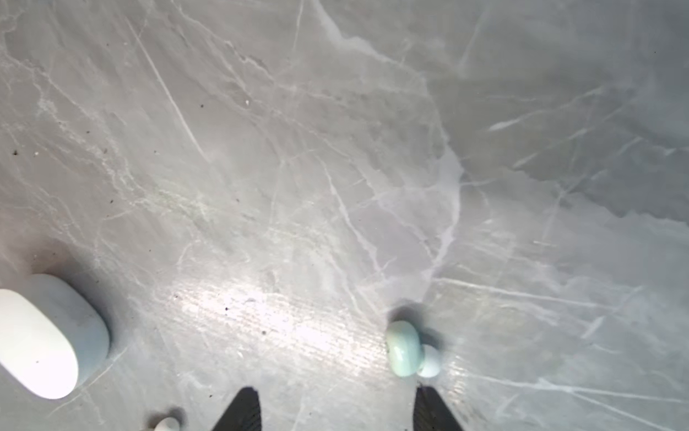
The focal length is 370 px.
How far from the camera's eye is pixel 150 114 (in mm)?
166

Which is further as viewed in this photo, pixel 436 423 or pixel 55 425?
pixel 55 425

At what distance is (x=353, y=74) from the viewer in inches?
5.83

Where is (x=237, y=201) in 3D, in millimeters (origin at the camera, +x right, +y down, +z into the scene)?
(-49, -6, 169)

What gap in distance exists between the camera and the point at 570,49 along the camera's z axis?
134mm

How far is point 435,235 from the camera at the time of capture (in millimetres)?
158

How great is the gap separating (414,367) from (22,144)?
0.214 metres

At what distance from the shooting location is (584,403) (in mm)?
164

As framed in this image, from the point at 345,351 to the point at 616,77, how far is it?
0.494 ft

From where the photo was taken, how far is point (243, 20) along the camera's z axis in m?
0.150

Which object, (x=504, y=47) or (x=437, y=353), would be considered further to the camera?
(x=437, y=353)

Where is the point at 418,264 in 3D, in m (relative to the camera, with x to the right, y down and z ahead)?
(0.032, 0.019, 0.162)

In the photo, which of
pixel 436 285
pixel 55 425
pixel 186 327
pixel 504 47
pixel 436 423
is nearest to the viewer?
pixel 436 423

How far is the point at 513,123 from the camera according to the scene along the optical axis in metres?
0.143

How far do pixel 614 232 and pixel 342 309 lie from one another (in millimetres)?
114

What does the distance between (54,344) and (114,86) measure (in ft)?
0.379

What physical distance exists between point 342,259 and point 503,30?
4.21 inches

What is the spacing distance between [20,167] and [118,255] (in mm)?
66

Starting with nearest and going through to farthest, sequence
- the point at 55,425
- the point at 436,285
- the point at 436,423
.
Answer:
the point at 436,423, the point at 436,285, the point at 55,425

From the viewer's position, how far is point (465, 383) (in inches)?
6.71

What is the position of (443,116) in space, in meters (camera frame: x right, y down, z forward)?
(0.039, -0.037, 0.146)

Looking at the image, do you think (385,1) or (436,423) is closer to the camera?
(436,423)

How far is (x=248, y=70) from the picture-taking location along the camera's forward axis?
0.154 meters
